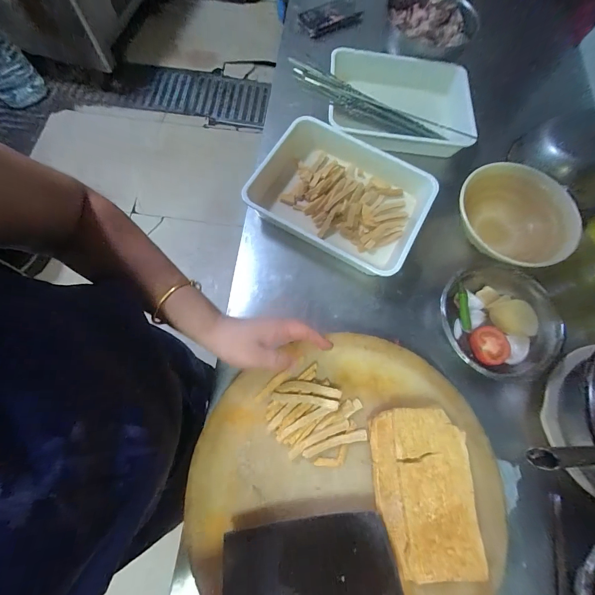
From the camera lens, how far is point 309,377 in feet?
1.443

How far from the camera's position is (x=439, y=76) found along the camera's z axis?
2.419 ft

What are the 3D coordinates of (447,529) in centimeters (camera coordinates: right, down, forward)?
(18.5, 28.6, 37.4)

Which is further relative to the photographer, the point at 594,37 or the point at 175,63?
the point at 175,63

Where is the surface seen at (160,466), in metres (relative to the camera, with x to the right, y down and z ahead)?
(-0.144, 0.177, 0.319)

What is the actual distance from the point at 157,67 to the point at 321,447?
8.489ft

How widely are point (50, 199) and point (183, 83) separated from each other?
92.04 inches

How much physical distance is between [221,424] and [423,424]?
27.6 cm

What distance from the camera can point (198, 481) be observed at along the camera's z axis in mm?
401

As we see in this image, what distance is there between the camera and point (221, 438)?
0.424 meters

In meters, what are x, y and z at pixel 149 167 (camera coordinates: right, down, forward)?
(-0.907, -0.794, 1.855)

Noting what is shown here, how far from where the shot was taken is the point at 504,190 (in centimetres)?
58.2

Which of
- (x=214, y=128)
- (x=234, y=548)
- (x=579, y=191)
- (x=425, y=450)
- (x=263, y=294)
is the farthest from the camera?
(x=214, y=128)

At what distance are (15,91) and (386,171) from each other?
2132mm

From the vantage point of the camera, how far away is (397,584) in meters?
0.329

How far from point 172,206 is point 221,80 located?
0.899 meters

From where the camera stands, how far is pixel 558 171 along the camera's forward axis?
61.0 cm

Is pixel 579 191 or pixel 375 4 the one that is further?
pixel 375 4

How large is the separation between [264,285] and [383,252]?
9.32 inches

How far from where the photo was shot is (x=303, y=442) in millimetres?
418

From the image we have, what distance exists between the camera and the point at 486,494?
1.344 feet

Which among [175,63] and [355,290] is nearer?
[355,290]

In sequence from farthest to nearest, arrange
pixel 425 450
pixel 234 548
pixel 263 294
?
pixel 263 294, pixel 425 450, pixel 234 548
